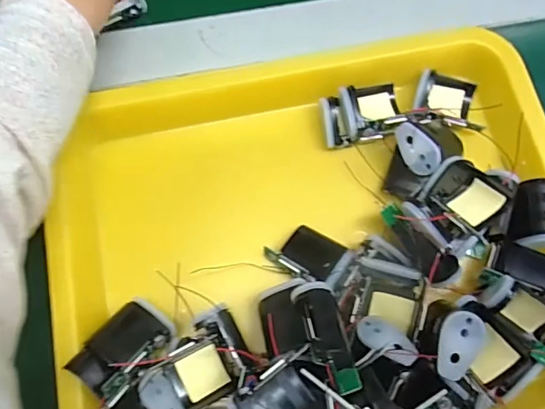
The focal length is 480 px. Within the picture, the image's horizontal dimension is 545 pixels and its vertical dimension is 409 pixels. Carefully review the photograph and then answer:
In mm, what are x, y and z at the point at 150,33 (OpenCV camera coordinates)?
(-95, -132, 370)

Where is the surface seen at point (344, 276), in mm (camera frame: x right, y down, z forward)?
(44, 44, 292)

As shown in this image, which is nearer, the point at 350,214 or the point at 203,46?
the point at 350,214

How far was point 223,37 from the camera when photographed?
371 mm

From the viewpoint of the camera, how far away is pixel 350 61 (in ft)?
1.154

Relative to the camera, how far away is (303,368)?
0.255m

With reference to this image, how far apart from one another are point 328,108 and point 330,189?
0.056 meters

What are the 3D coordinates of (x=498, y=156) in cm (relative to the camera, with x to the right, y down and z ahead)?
(15.8, -3.4, 33.5)

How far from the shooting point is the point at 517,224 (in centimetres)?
30.6

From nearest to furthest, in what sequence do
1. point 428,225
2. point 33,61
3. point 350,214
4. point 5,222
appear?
point 5,222
point 33,61
point 428,225
point 350,214

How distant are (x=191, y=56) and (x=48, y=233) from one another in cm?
16.9

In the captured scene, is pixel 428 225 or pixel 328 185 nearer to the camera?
pixel 428 225

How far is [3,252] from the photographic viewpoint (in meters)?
0.234

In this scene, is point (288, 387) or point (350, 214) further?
point (350, 214)

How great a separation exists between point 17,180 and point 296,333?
6.93 inches

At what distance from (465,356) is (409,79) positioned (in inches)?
7.91

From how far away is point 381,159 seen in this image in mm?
334

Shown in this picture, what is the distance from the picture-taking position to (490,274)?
0.287m

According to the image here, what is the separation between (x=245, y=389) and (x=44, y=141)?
0.170 m

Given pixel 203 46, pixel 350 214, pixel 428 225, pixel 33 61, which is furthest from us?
pixel 203 46

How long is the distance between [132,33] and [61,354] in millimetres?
238

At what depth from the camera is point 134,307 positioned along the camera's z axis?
29.3 centimetres

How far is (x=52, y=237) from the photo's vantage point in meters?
0.294
